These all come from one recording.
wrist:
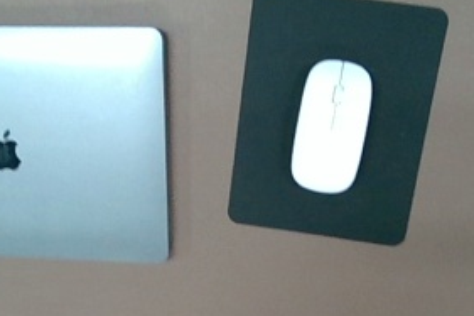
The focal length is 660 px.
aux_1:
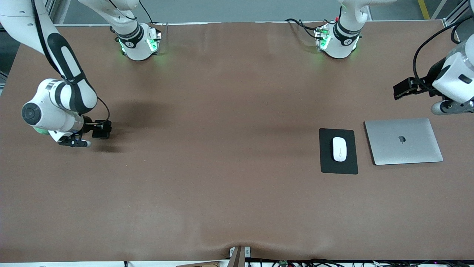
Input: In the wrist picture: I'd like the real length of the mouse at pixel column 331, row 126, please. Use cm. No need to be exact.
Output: Approx. 11 cm.
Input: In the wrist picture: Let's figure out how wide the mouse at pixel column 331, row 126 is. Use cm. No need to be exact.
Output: Approx. 6 cm.
